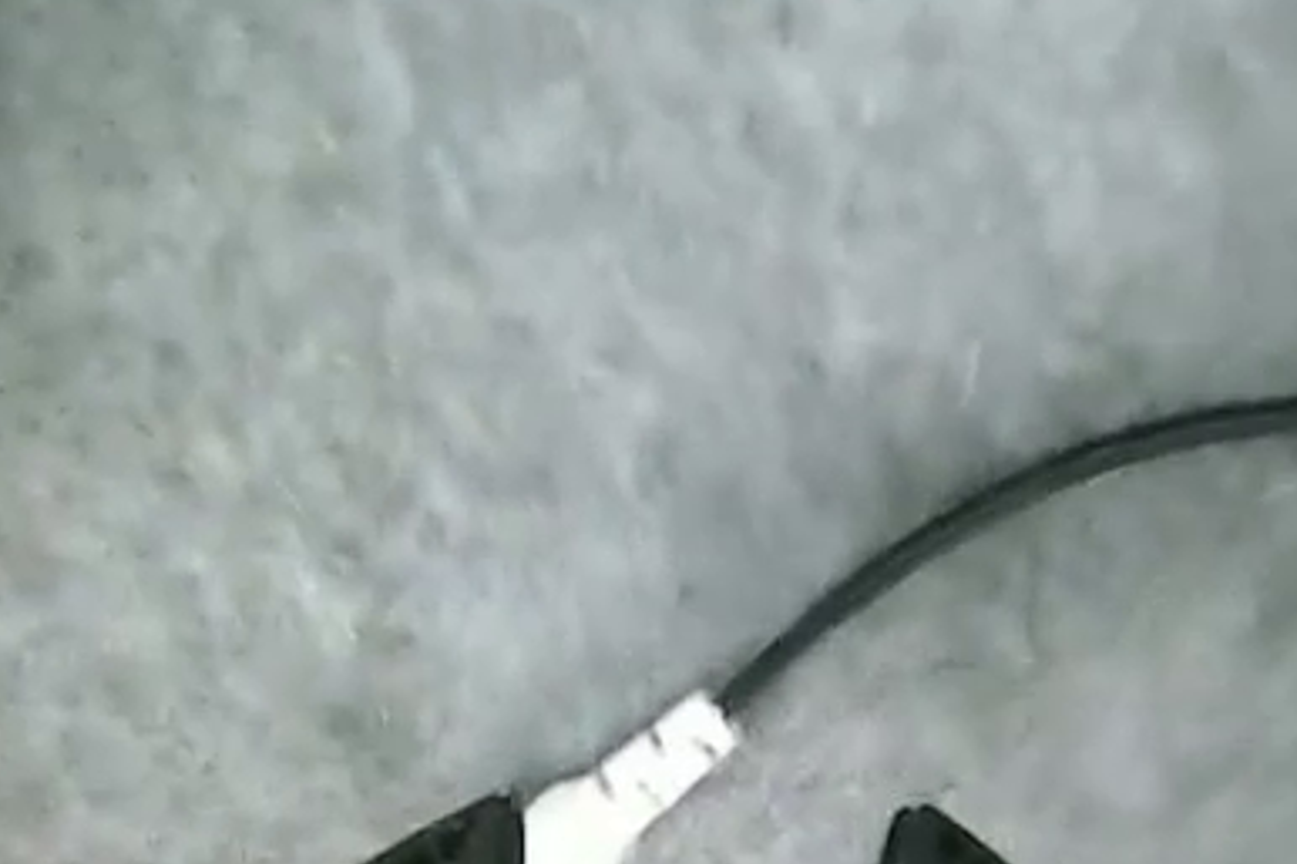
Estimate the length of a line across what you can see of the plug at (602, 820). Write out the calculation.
Real span: about 1.1 cm
Edge pixels: (559, 781), (631, 846)
Span in pixels = sqrt((631 - 559)^2 + (846 - 781)^2) = 97 px
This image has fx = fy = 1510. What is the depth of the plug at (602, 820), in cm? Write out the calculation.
Distance = focal length * real span / span in pixels = 1510 * 1.1 / 97 = 17.1 cm
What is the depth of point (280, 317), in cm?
15.2
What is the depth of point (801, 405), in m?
0.155
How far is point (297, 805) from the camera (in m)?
0.173
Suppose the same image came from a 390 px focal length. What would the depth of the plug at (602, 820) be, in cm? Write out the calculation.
Distance = focal length * real span / span in pixels = 390 * 1.1 / 97 = 4.4 cm
